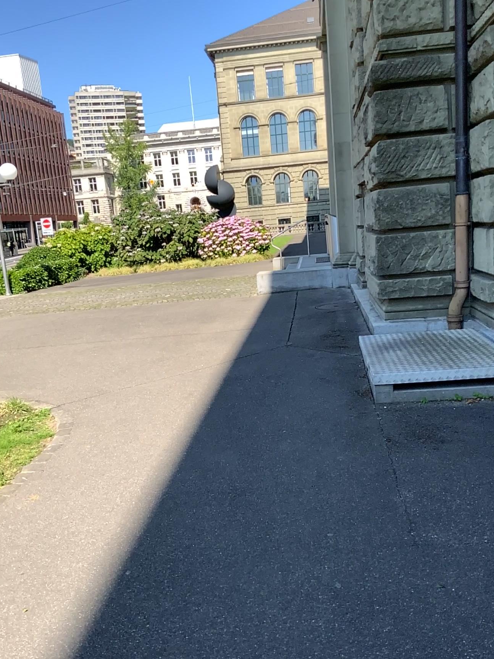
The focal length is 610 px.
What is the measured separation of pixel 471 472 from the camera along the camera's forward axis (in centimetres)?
335

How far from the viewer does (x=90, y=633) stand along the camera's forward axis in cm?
235

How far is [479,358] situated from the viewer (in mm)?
4877

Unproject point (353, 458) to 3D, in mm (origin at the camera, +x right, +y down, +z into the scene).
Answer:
(652, 787, 3695)

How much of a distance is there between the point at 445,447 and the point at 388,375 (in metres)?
1.12

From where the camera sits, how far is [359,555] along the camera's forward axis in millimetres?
2674

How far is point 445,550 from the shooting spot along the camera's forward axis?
264 cm

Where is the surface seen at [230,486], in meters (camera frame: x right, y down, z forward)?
(-0.09, 0.91, 3.48)

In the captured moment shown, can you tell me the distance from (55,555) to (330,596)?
1.36m

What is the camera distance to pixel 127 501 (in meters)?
3.41

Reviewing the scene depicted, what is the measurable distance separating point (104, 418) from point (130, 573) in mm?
2274

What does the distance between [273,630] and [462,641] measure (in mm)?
669

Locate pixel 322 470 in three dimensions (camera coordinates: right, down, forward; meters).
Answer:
(0.45, 0.83, 3.59)

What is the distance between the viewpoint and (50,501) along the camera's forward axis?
351cm

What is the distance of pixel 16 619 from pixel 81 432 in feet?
7.13

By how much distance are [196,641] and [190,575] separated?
420 mm

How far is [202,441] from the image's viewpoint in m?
4.23

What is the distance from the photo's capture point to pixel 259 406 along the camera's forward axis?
4.80 metres
